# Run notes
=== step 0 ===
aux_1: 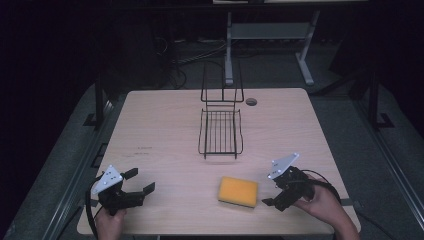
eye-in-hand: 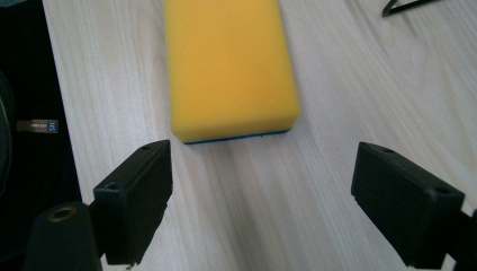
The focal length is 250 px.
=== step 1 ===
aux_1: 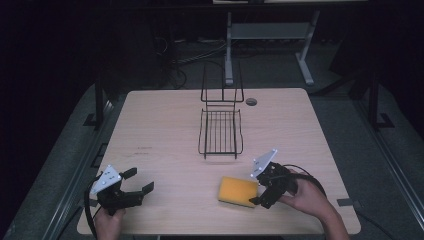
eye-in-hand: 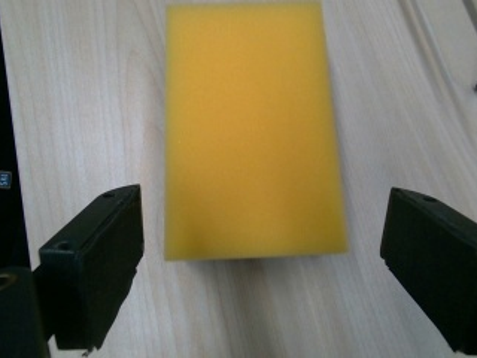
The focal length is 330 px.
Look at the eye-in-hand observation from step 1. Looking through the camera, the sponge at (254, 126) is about 13.1 cm away.
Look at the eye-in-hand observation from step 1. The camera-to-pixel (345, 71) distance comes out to 17.4 cm.
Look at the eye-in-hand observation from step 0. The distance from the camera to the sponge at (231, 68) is 13.5 cm.
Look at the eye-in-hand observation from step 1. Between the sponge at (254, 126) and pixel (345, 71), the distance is 7.5 cm.
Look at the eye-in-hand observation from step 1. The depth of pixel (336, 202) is 12.5 cm.
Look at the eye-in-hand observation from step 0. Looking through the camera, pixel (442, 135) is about 16.1 cm away.
